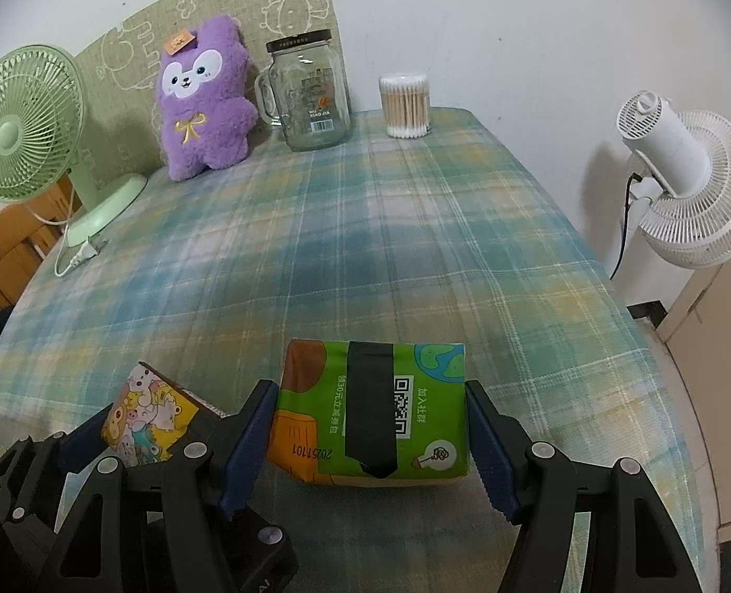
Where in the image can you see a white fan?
(685, 174)

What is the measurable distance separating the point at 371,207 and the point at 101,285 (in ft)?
0.91

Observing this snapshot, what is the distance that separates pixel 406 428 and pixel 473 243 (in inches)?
5.57

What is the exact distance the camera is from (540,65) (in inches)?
13.50

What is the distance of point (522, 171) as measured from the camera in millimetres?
262

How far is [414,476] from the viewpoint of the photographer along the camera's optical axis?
0.294 ft

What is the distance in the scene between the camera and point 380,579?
0.288 ft

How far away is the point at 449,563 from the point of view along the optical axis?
0.291ft

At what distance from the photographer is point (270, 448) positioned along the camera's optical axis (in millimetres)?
104

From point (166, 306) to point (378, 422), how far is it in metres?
0.18

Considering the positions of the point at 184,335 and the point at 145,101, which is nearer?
the point at 184,335

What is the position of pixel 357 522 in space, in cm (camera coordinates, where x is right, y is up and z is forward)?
(-0.3, -9.0, 10.6)

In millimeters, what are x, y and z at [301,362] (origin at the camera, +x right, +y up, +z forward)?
(-26, -26, 124)

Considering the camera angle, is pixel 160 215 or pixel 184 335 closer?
pixel 184 335

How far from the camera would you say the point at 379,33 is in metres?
0.33

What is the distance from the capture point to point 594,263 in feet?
0.58

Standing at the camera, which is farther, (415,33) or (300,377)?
(415,33)

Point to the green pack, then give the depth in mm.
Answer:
(372,409), 107 mm

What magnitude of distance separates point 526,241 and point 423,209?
0.262 feet
